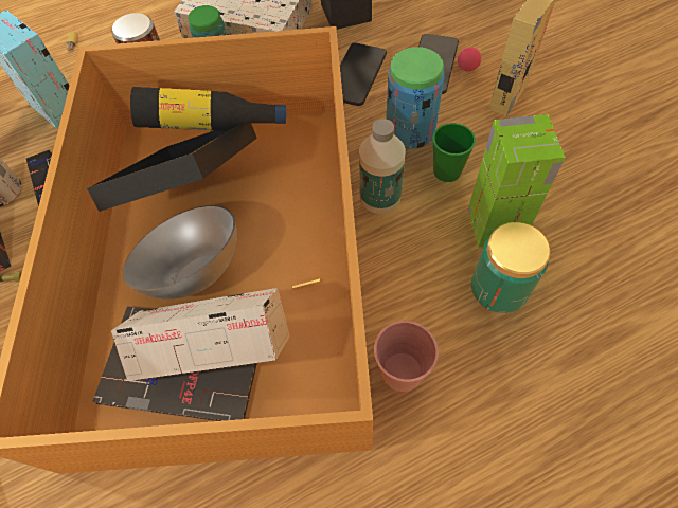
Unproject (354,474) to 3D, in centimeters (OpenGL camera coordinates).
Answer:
(1.9, -27.6, -67.7)

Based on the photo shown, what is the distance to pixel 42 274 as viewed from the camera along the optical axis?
67.1 cm

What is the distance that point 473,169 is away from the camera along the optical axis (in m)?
0.904

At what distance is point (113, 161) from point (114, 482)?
1.670ft

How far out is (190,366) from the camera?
0.663 meters

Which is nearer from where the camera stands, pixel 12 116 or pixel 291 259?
pixel 291 259

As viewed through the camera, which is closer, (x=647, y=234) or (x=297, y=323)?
(x=297, y=323)

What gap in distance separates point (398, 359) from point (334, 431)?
0.194 metres

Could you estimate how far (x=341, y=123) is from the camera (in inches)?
29.16

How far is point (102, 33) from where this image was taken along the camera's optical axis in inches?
44.01

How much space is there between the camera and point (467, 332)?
0.763m

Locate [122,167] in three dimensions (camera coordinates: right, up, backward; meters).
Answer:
(-0.374, 0.149, -0.935)

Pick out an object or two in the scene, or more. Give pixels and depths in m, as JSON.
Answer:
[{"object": "cup", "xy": [451, 143], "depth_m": 0.880}, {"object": "ball", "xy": [469, 58], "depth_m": 0.983}, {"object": "box", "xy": [202, 334], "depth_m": 0.650}]

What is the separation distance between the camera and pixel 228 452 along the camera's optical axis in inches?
25.23

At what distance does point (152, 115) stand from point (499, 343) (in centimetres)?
60.4

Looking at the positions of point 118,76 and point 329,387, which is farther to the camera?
point 118,76

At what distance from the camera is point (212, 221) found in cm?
83.0

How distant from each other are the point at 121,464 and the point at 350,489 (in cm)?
28.2
